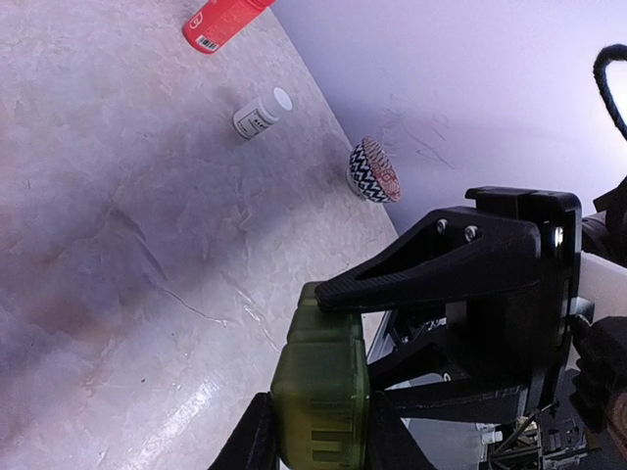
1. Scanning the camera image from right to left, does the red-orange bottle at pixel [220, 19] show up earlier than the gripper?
No
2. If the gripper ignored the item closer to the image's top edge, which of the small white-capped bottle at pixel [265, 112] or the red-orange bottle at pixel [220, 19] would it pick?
The small white-capped bottle
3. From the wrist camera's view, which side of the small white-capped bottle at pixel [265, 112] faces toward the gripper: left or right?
Right
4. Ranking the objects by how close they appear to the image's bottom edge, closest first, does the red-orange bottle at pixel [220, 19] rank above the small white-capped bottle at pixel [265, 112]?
No
